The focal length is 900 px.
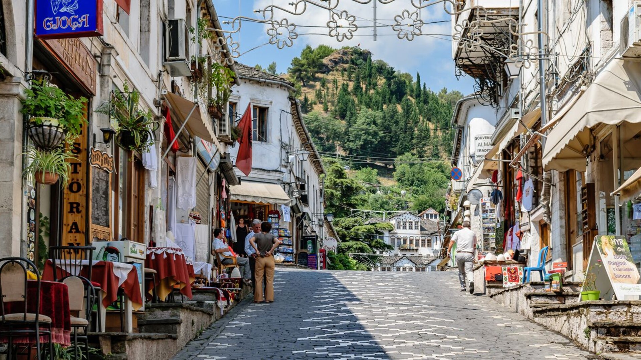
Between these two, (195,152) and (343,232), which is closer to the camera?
(195,152)

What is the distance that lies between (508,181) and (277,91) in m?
16.0

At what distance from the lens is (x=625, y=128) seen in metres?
15.3

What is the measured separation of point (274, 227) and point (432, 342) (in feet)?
87.7

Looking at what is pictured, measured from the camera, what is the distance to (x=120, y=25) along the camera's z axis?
14719 millimetres

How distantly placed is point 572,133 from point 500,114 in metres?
17.3

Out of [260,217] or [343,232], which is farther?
[343,232]

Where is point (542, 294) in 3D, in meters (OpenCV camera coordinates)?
(3.72, 1.92, 15.12)

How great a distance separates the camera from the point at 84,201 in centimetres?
1177

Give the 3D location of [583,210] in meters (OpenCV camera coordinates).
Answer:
(5.32, 0.61, 18.28)

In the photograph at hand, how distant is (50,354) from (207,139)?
11.8 m

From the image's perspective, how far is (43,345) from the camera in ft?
25.2

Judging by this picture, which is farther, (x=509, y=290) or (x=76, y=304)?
(x=509, y=290)

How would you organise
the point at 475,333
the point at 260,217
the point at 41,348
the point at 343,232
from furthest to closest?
the point at 343,232, the point at 260,217, the point at 475,333, the point at 41,348

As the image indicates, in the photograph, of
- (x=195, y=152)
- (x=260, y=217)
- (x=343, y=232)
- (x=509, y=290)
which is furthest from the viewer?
(x=343, y=232)

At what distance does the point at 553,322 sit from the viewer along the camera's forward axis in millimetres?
13820

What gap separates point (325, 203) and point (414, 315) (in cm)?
5408

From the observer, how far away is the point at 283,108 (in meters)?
41.7

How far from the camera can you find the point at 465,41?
70.1ft

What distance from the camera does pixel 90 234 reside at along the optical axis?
11789 millimetres

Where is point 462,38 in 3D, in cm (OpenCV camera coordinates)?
(262, -262, 1666)

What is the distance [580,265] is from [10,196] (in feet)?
42.3

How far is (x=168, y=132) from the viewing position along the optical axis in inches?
704
